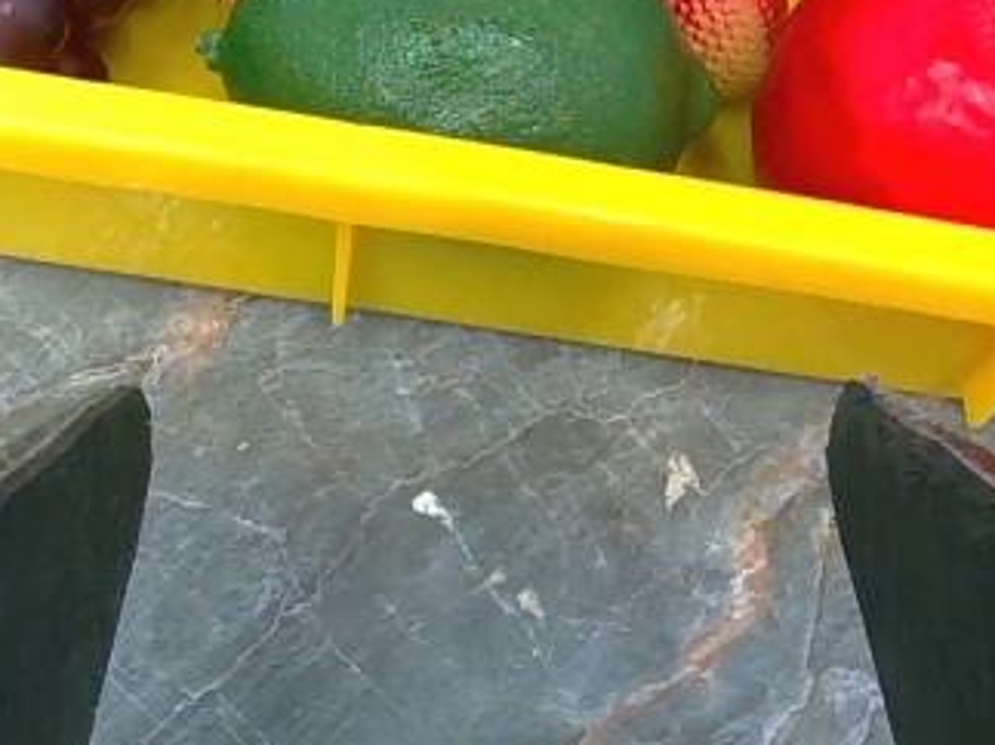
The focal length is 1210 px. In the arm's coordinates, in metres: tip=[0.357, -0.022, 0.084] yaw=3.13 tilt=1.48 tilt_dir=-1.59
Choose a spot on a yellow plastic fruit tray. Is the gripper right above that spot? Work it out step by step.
Yellow plastic fruit tray: at (451, 195)
Going straight down, the gripper lands at: (428, 615)
Error right in the image ≈ -0.003 m
Error up in the image ≈ 0.041 m
Image right, in the arm's axes = (cos(yaw), sin(yaw)) = (cos(3.13), sin(3.13)) = (-1.000, 0.012)
Image up, in the arm's axes = (-sin(yaw), cos(yaw)) = (-0.012, -1.000)
Move = error right · image right + error up · image up = -0.003 · (-1.000, 0.012) + 0.041 · (-0.012, -1.000) = (0.003, -0.041) m
New position = tip + move = (0.357, -0.022) + (0.003, -0.041) = (0.360, -0.063) m
Length of the move = √(0.003² + (-0.041)²) = 0.041 m
Lined up (within 0.02 m)? 0.041 ≥ 0.02, so no
